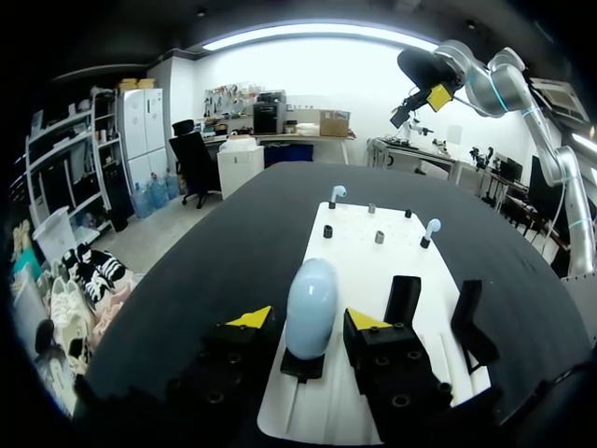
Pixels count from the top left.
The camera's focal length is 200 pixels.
1. Judge whether point (x=195, y=218) lies more than 0.77 m away from the camera. Yes or no?
yes
2. Compute the depth difference, the white board at (x=373, y=262) minus the light-blue earbud case at (x=310, y=309).
approximately 0.108 m
3. Point (x=323, y=333) closer than point (x=202, y=287)? Yes or no?
yes
4. What is the true 3D distance from the white board at (x=373, y=262) to the light-blue earbud case at (x=310, y=309)?
approximately 0.125 m
5. So is point (x=150, y=185) further from the camera than 4 m, would you say? Yes or no?
no
6. Does point (x=380, y=148) sit beyond the 5 m mark from the camera? Yes or no?
no
7. Range to point (x=303, y=159)?
approximately 2.660 m
8. Based on this photo, what's the distance between point (x=380, y=148) and point (x=303, y=159)?
approximately 1.084 m
